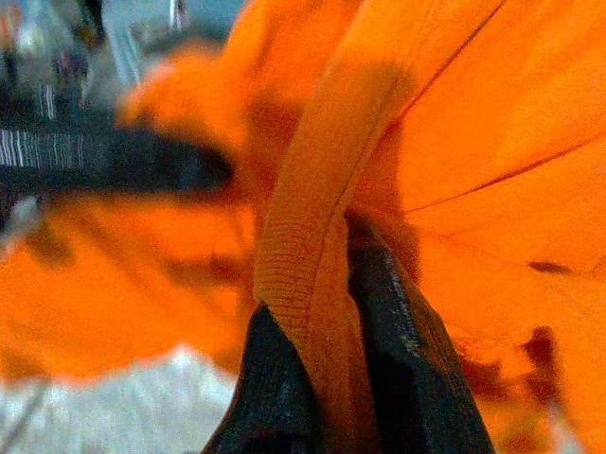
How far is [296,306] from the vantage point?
0.06 metres

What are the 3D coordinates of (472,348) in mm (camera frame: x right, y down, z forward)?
(47, 35, 106)

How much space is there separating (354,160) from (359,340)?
0.03 metres

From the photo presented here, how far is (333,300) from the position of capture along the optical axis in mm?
64

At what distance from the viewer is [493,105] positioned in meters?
0.09

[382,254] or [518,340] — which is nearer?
[382,254]

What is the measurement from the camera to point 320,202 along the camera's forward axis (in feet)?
0.21

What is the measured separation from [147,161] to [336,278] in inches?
2.76

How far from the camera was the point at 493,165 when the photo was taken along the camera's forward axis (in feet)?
0.32

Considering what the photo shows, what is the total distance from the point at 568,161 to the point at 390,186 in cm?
4.3

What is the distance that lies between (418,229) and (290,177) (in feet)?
0.16

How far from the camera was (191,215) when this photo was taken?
126 mm

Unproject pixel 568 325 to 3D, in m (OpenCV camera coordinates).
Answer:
(0.065, 0.025, 0.094)

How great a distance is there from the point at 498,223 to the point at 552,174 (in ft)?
0.06

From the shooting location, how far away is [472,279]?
0.10m

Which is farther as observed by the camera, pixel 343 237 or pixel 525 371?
pixel 525 371

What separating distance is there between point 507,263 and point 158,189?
0.10m

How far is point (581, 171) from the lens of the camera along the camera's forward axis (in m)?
0.09

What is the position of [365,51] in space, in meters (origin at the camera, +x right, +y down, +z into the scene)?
(0.012, -0.032, 0.072)

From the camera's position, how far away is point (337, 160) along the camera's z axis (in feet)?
0.22
